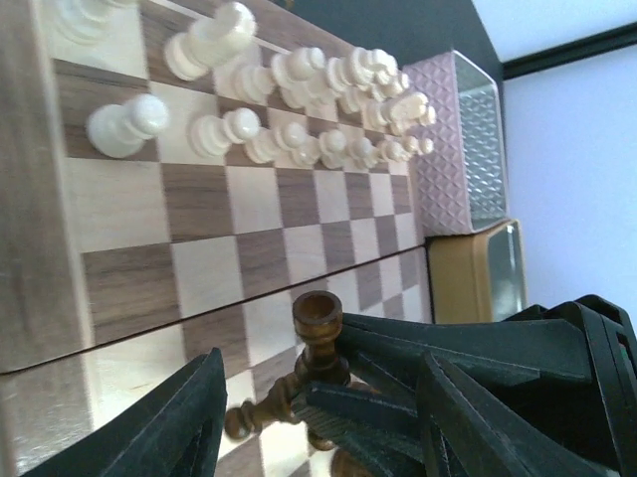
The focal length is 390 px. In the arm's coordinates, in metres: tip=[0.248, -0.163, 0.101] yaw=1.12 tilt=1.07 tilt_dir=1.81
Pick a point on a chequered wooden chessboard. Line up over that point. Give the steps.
Chequered wooden chessboard: at (180, 234)
Where the gripper would land: (161, 351)
Gap right in the image ~ 0.004 m
Gap up in the image ~ 0.042 m
Image right, in the arm's axes = (cos(yaw), sin(yaw)) = (cos(1.12), sin(1.12)) = (0.436, 0.900)
Image up, in the arm's axes = (-sin(yaw), cos(yaw)) = (-0.900, 0.436)
Move = gap right * image right + gap up * image up = 0.004 * (0.436, 0.900) + 0.042 * (-0.900, 0.436) = (-0.036, 0.022) m
Target = tip + move = (0.248, -0.163) + (-0.036, 0.022) = (0.212, -0.141) m
Distance to move = sqrt((-0.036)**2 + 0.022**2) = 0.042 m
Lined up already (within 0.02 m)? 0.042 >= 0.02, so no
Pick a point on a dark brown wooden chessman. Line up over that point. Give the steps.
Dark brown wooden chessman: at (317, 310)
Where the gripper would land: (161, 351)
Gap right in the image ~ 0.006 m
Gap up in the image ~ 0.015 m
Image right, in the arm's axes = (cos(yaw), sin(yaw)) = (cos(1.12), sin(1.12)) = (0.436, 0.900)
Image up, in the arm's axes = (-sin(yaw), cos(yaw)) = (-0.900, 0.436)
Move = gap right * image right + gap up * image up = 0.006 * (0.436, 0.900) + 0.015 * (-0.900, 0.436) = (-0.011, 0.012) m
Target = tip + move = (0.248, -0.163) + (-0.011, 0.012) = (0.237, -0.151) m
Distance to move = sqrt((-0.011)**2 + 0.012**2) = 0.016 m
Lined up already (within 0.02 m)? 0.016 < 0.02, so yes
